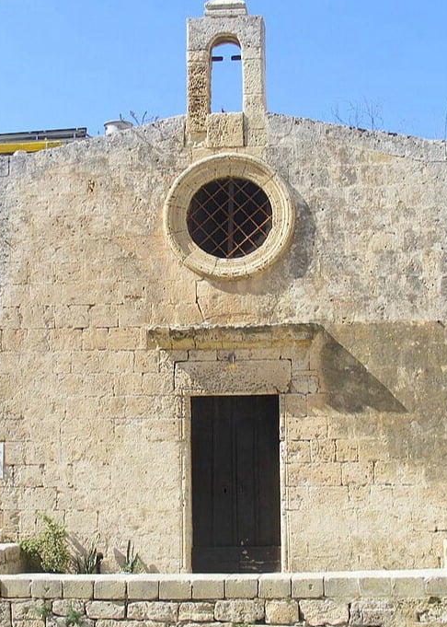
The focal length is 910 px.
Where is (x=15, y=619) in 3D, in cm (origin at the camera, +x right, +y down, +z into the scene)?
(-161, 236, 707)

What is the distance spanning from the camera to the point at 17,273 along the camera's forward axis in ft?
32.7

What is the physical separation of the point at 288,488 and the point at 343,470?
0.59m

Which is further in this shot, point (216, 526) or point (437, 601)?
point (216, 526)

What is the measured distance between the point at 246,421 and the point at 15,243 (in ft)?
10.8

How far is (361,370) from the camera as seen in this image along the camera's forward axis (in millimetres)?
9425

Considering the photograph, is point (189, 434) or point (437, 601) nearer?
point (437, 601)

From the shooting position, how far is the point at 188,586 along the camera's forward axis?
6.79 metres

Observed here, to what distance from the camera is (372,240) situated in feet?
31.6

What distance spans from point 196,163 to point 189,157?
153mm

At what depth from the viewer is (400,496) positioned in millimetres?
9243

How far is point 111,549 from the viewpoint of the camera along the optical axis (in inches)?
374

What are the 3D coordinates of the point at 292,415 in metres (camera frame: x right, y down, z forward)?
(0.72, 1.06, 9.44)

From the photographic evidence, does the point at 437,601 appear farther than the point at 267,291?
No

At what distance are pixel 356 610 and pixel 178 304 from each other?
409cm

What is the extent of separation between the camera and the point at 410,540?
9.18 metres

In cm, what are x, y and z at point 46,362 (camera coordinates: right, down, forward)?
(-191, 52, 981)

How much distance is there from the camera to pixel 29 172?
399 inches

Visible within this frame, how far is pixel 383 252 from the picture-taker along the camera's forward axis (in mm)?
9598

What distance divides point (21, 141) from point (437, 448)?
17.5 m

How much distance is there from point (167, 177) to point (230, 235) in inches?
36.6
